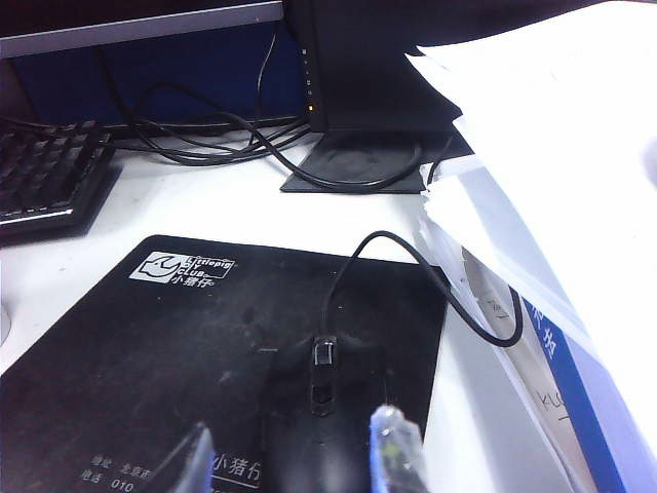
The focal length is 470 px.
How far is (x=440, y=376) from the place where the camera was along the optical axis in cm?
26.0

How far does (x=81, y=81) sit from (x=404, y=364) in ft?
1.590

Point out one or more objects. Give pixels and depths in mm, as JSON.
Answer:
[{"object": "black mouse", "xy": [323, 405], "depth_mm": 214}]

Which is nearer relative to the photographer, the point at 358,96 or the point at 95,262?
the point at 95,262

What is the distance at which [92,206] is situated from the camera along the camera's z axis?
43.3cm

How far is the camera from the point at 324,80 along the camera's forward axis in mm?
430

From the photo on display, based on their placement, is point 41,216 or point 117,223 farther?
point 117,223

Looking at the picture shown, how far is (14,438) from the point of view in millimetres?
247

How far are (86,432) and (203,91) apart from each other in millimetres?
419

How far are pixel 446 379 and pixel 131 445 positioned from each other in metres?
0.168

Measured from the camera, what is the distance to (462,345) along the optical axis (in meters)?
0.276

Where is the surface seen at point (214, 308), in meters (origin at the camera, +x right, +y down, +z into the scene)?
(-0.081, 0.043, 0.316)

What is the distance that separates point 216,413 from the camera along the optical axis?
24.8cm

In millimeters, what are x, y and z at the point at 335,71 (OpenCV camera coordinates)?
(1, -156, 422)

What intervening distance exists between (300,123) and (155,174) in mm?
173

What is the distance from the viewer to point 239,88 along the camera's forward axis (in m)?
0.561

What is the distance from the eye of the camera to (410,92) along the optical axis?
0.416 m

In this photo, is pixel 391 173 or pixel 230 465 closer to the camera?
pixel 230 465
